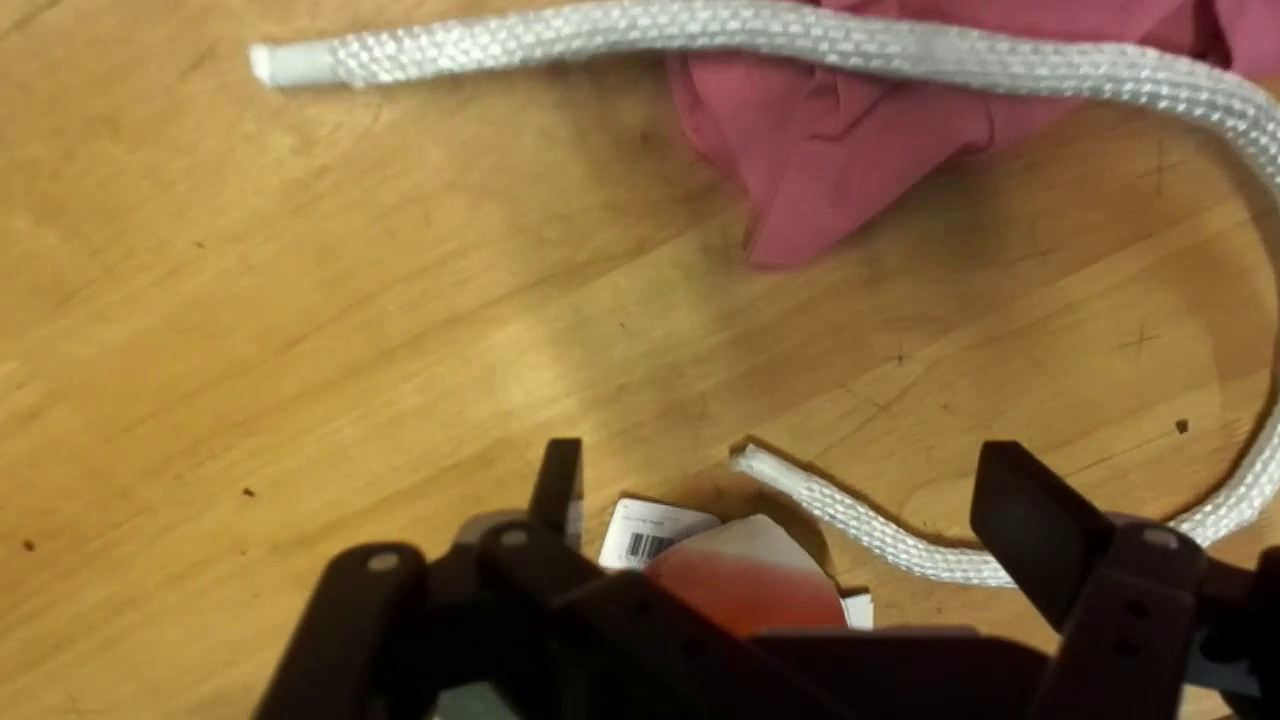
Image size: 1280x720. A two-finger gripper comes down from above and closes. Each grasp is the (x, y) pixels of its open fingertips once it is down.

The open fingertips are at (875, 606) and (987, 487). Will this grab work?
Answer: Yes

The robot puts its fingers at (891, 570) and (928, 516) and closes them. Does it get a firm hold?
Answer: Yes

